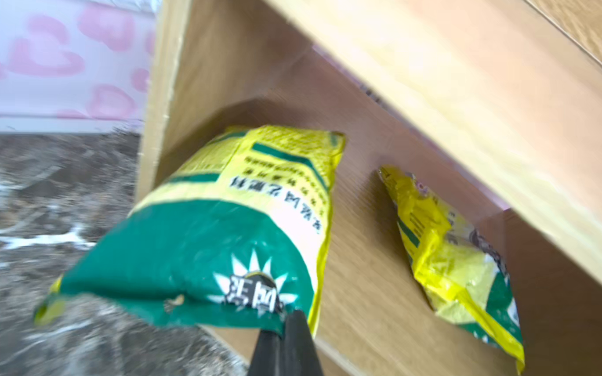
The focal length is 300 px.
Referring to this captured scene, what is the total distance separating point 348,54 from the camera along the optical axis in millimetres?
78

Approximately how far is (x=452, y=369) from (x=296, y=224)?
20.2cm

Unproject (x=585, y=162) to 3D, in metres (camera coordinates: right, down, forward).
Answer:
(0.090, -0.008, 0.101)

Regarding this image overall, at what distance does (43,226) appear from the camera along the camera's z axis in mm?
286

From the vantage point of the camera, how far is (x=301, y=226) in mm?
109

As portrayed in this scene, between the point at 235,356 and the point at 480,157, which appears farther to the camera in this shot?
the point at 235,356

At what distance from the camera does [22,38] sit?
10.61 inches

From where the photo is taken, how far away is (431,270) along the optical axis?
0.724 ft

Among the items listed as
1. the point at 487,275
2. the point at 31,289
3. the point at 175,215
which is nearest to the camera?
the point at 175,215

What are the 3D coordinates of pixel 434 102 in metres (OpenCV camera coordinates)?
(0.034, -0.021, 0.077)

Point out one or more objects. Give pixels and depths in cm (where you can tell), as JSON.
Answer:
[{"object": "fertilizer bag", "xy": [224, 217], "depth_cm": 10.0}, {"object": "shelf", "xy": [453, 35]}]

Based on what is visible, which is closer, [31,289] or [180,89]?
[180,89]

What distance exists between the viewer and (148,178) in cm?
16.1

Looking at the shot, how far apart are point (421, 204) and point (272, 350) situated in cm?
16.8

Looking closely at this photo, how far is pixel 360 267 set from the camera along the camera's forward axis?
0.24 m

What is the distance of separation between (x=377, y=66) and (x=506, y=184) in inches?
1.75

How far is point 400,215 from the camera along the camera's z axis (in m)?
0.23

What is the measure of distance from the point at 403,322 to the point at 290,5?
0.22 meters
